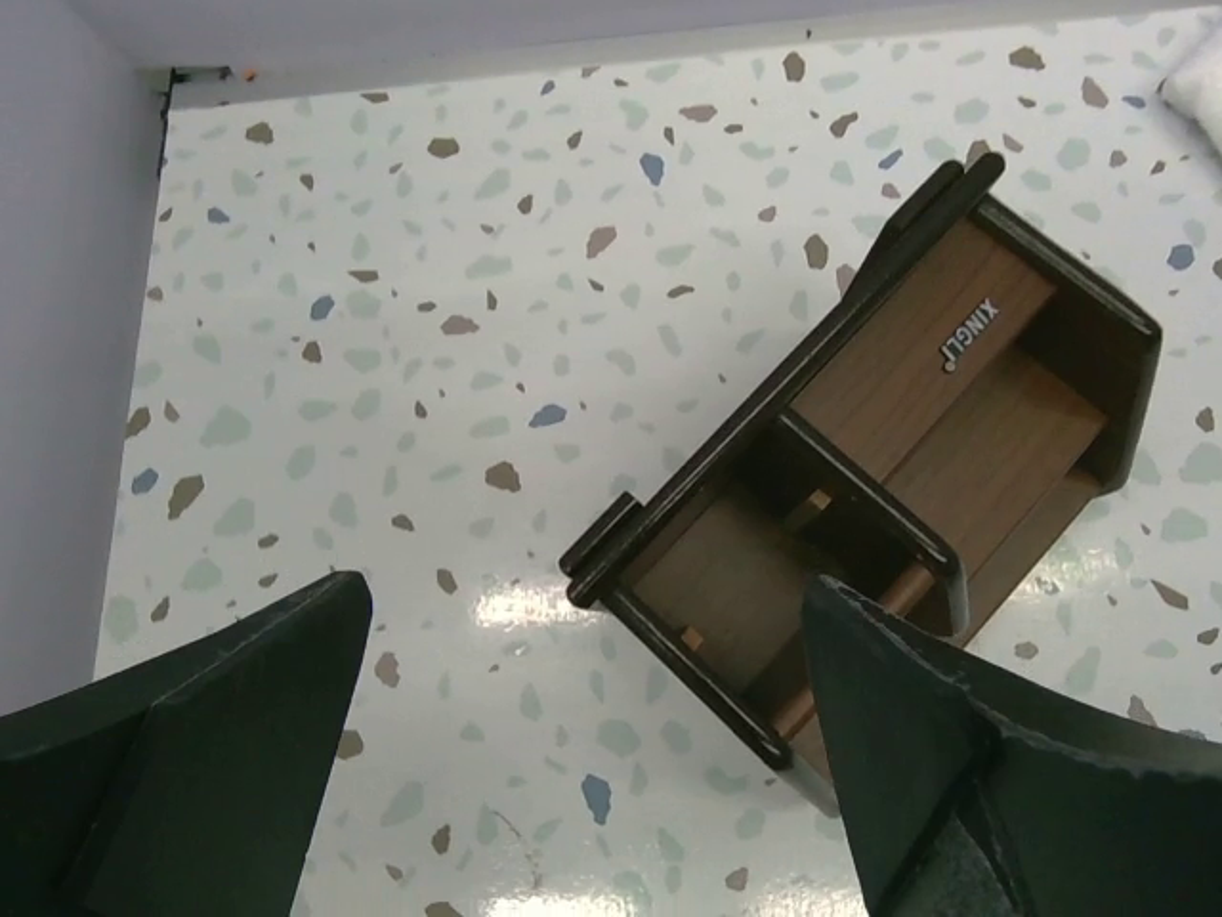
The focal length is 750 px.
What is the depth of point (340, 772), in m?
0.350
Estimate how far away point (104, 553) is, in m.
0.392
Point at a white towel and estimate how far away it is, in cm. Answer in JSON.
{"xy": [1190, 90], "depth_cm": 37.9}
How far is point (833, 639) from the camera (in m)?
0.127
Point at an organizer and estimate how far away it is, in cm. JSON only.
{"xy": [982, 425], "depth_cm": 27.6}
